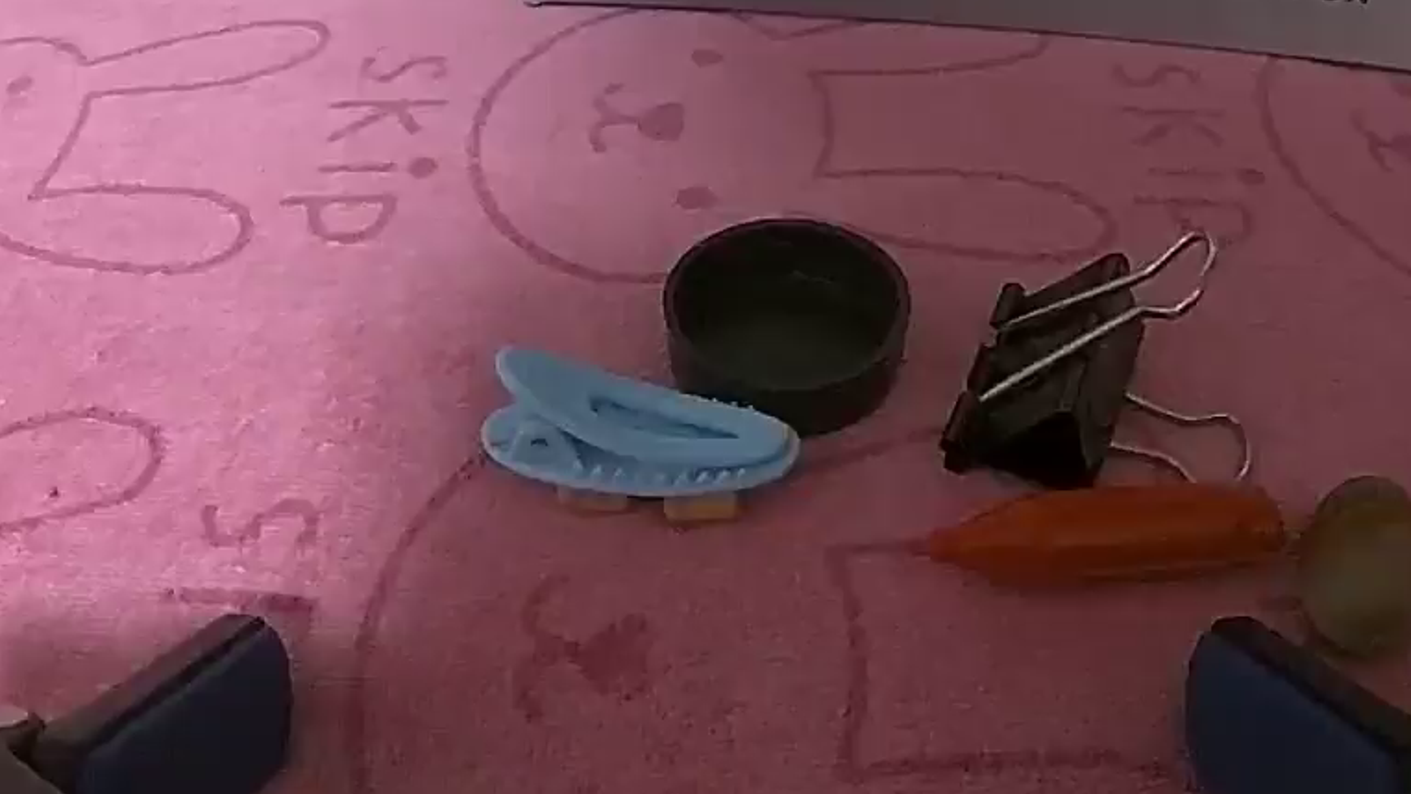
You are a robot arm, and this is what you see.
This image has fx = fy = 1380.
Moving from the brown nut-like stone to the blue hair clip located at (633, 435), does the horizontal pixel coordinate increase?
A. no
B. yes
A. no
Suppose a fan blew on the brown nut-like stone from the side that faces the centre of the picture. Which way would it get pushed, left or right?
A. right
B. left
A. right
Reading the picture downward from its upper edge, which comes last, the blue hair clip located at (633, 435) or the brown nut-like stone?
A. the brown nut-like stone
B. the blue hair clip
A. the brown nut-like stone
If this photo were rotated 180 degrees, which would then sit nearer the bottom edge, the brown nut-like stone or the black binder clip located at (1058, 365)?
A. the brown nut-like stone
B. the black binder clip
B. the black binder clip
Suppose the pink rabbit-print cloth located at (12, 245) and a cup placed at the exact middle of the image trade positions. Which way does the pink rabbit-print cloth located at (12, 245) travel, right or left?
A. left
B. right
B. right
